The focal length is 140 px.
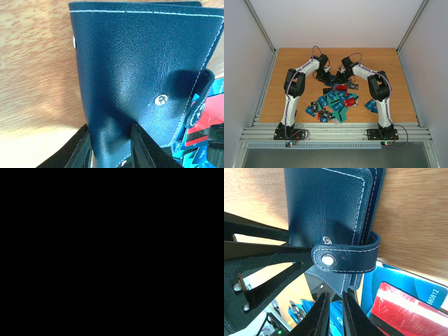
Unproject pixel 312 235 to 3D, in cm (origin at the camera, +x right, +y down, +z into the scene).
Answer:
(-1.8, -1.3, 11.1)

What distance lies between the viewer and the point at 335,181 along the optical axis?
0.07 meters

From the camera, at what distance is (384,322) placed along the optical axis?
0.12m

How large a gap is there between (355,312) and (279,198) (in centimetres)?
14.3

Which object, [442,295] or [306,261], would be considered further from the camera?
[306,261]

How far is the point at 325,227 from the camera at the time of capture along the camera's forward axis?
98 millimetres

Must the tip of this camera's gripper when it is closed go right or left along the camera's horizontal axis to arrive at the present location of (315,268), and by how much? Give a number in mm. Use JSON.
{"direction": "left", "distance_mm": 20}

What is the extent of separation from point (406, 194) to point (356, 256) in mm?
42

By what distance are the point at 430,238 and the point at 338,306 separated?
0.13 meters

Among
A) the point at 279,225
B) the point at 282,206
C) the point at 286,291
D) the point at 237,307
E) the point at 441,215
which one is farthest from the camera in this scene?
the point at 286,291

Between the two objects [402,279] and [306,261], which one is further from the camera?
[306,261]

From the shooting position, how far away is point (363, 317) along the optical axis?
0.198ft

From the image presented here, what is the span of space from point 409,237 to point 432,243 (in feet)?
0.04

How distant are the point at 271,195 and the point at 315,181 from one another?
101 mm

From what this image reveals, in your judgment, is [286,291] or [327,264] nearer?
[327,264]

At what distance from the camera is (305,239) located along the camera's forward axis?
0.12m

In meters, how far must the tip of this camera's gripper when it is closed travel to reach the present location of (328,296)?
0.01

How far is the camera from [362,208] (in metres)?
0.07

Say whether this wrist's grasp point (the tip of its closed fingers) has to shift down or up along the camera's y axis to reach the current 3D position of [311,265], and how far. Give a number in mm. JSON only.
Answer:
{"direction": "up", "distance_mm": 21}

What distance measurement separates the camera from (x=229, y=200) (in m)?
0.27

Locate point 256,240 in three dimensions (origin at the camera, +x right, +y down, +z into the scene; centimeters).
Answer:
(-14.9, -2.0, 25.8)

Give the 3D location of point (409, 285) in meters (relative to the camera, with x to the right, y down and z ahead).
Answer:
(0.050, 0.024, 0.092)

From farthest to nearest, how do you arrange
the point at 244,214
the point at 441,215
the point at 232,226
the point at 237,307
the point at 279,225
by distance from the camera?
the point at 244,214, the point at 279,225, the point at 232,226, the point at 237,307, the point at 441,215

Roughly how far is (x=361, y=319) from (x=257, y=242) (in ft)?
0.84

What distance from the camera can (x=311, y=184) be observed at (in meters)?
0.09

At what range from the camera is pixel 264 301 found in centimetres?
10.4

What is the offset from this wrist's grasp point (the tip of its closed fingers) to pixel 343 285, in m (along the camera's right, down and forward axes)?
(0.006, -0.005, 0.020)
